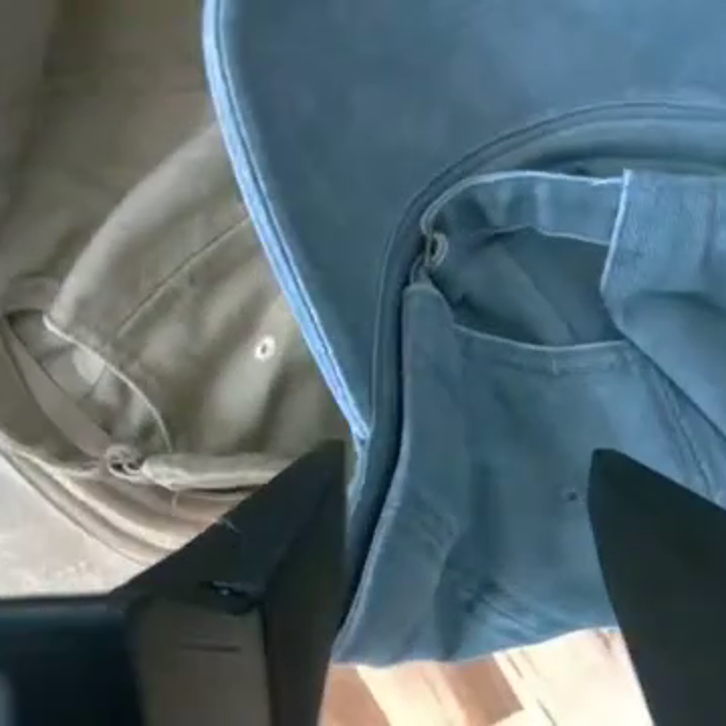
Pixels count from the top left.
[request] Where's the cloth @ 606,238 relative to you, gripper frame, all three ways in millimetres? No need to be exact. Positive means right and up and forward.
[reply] (+36, +28, +82)
